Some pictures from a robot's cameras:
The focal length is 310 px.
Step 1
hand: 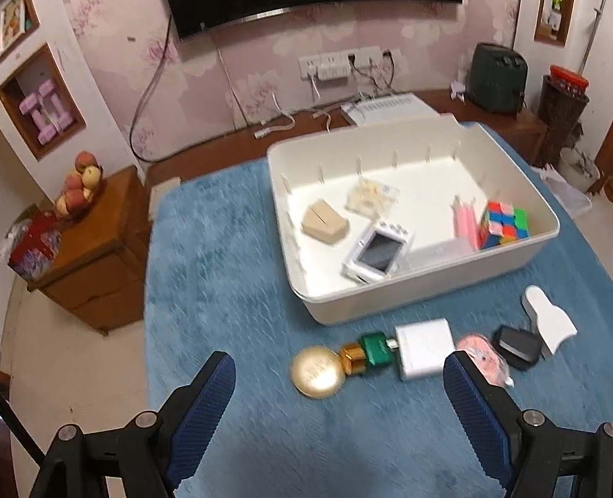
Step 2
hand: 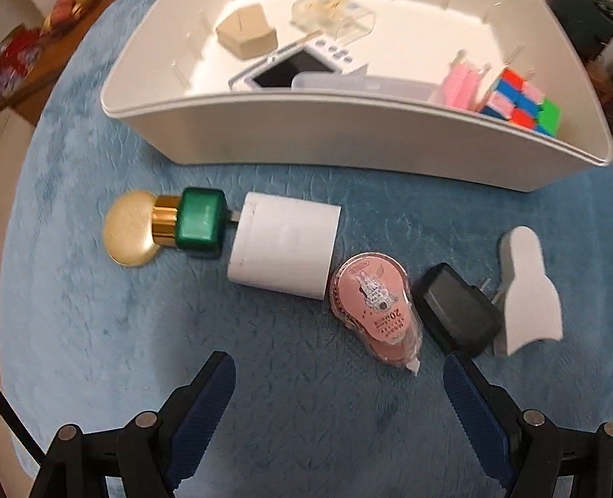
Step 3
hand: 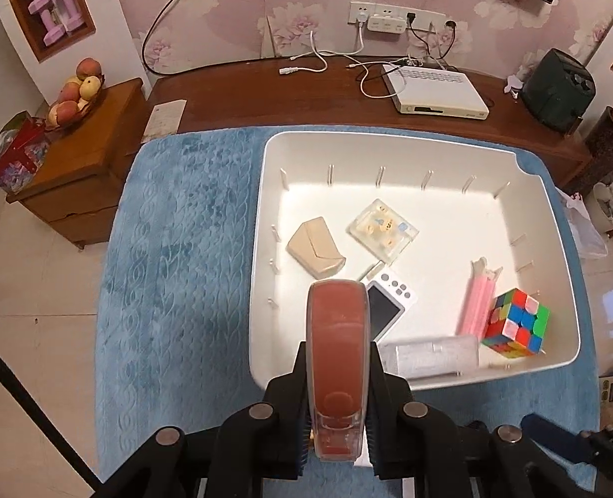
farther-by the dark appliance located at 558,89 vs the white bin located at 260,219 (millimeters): 442
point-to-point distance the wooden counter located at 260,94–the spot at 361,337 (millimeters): 934
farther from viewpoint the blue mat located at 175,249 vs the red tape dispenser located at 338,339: blue mat
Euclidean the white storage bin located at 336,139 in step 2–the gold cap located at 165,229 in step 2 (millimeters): 109
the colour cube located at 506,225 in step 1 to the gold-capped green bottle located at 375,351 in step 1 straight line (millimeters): 211
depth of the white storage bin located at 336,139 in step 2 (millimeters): 161
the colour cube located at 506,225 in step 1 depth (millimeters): 301
